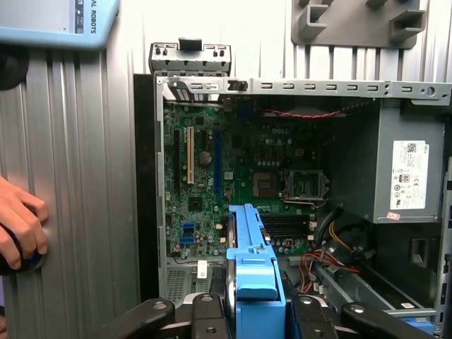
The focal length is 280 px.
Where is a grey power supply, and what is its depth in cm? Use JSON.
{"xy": [395, 170], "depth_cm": 31.1}
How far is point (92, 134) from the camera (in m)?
0.43
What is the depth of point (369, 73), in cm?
45.5
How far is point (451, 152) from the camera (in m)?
0.30
